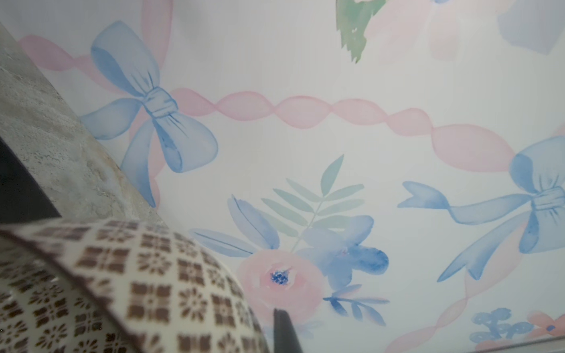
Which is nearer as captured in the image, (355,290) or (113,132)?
(113,132)

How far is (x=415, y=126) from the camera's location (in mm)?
270

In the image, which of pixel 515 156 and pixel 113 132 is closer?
pixel 113 132

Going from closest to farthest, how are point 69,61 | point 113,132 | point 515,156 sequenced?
point 69,61
point 113,132
point 515,156

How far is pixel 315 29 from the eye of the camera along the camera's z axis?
0.743 ft

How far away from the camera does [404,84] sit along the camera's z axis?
0.251 metres

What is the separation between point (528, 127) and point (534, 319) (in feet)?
0.916

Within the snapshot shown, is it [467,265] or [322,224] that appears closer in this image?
[322,224]

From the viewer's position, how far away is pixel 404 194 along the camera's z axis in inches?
12.08

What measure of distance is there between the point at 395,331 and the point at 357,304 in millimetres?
82

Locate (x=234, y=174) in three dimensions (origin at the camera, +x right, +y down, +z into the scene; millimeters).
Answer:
(-54, -2, 288)

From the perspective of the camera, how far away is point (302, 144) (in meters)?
0.275

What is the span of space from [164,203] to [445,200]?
31.2 cm

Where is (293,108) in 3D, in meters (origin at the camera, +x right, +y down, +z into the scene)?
(0.009, -0.061, 0.258)

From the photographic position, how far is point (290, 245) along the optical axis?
1.109 feet

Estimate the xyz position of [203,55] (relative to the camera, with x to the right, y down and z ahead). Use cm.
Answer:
(-7.1, -10.1, 23.1)

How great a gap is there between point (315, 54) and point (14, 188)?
22.3cm

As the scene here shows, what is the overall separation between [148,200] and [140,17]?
175 millimetres

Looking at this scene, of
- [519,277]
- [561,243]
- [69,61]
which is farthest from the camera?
[519,277]

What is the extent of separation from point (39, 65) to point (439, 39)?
1.146 feet

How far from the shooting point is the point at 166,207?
0.997 ft

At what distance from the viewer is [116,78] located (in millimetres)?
235

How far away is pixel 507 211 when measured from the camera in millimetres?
319
